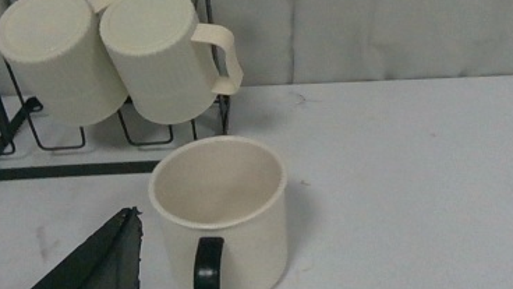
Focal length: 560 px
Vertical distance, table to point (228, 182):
42 millimeters
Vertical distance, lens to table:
336 millimeters
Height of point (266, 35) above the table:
68 millimeters
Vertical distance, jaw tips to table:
264 millimeters
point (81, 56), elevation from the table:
136 millimeters
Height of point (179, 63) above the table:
125 millimeters
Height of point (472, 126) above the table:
0 millimeters
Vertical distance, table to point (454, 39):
56 millimeters
